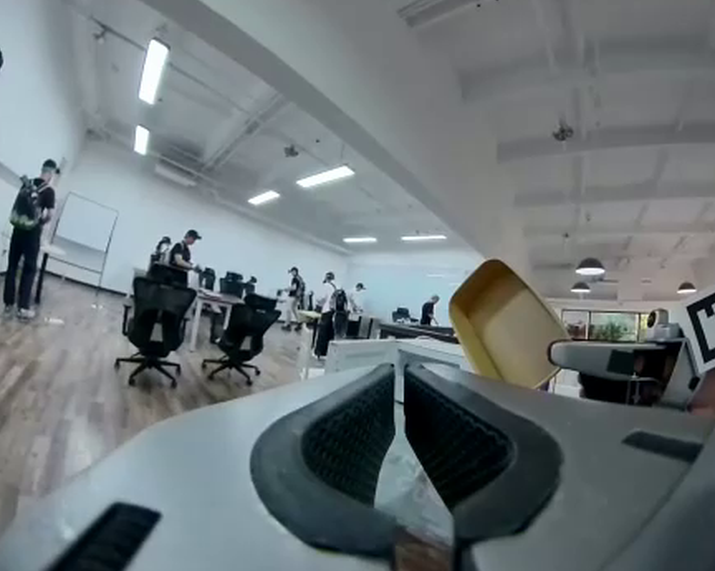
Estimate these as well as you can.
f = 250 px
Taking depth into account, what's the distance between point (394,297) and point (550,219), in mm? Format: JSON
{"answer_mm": 4181}
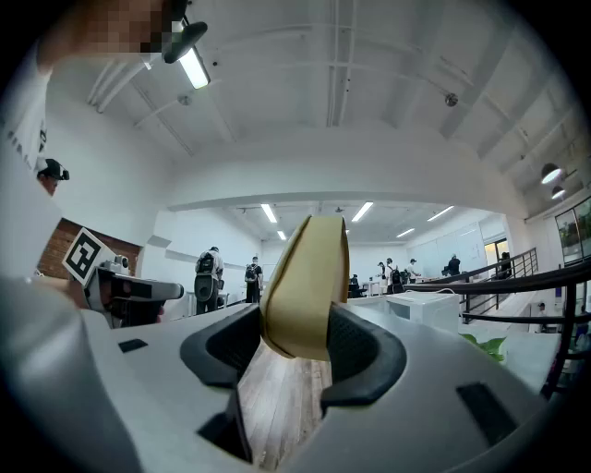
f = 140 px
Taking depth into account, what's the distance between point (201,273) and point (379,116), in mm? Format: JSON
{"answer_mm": 4189}
